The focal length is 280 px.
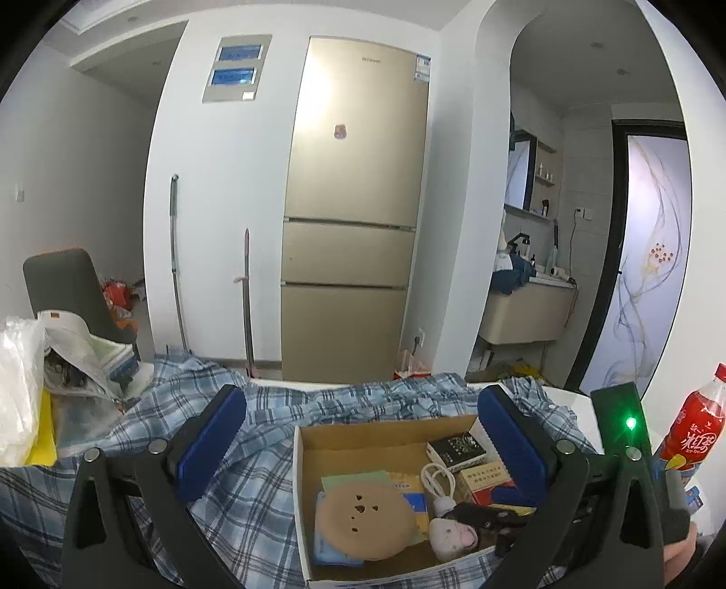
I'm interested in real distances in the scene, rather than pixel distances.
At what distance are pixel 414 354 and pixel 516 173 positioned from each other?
156.4 centimetres

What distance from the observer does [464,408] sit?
1.278ft

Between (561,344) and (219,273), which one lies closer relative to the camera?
(219,273)

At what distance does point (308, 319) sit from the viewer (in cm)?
112.3

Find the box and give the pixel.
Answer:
(300, 476)

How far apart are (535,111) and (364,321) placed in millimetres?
2105

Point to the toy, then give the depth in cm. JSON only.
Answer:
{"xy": [452, 537], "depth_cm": 16.6}

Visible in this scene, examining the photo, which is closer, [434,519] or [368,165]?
[434,519]

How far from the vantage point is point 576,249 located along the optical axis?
1.633m

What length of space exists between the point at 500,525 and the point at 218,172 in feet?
5.541

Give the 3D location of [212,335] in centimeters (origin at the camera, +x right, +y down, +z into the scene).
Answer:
(-94.1, 18.3, 156.0)

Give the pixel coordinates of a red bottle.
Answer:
[694, 426]

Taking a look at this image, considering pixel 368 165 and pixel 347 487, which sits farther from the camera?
pixel 368 165

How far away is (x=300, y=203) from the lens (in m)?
0.966

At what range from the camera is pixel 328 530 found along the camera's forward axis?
15.9cm

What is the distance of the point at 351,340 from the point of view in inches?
46.93

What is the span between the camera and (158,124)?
3.426 feet

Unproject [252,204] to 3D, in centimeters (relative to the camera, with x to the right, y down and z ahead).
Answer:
(-60.6, -55.3, 136.8)

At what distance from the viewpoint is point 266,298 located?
1.561 meters

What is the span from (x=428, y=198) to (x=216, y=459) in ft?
5.452
